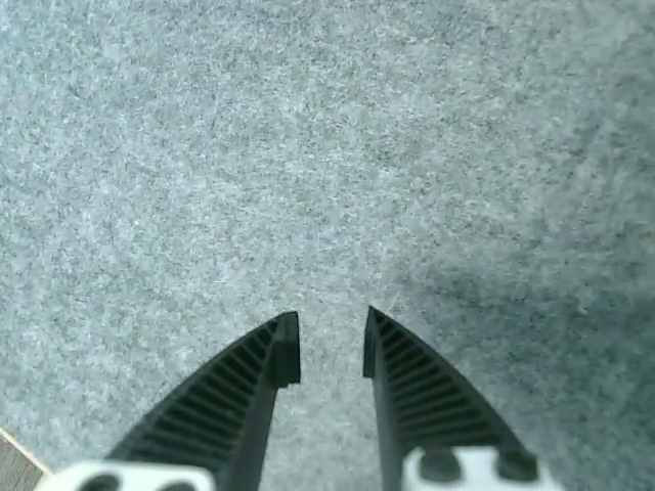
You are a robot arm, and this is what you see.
(1) Looking at this photo, is the surface at [298, 209] or the surface at [14, 75] farther from where the picture was taken?
Solution: the surface at [14, 75]
(2) Looking at this photo, is the surface at [563, 476] or the surface at [213, 183] farther from where the picture was taken?
Solution: the surface at [213, 183]
(3) Depth estimate for the surface at [86, 434], please.
Solution: around 21.0 cm
(4) What depth would a depth sensor at the camera report for the surface at [343, 62]?
Solution: around 19.2 cm
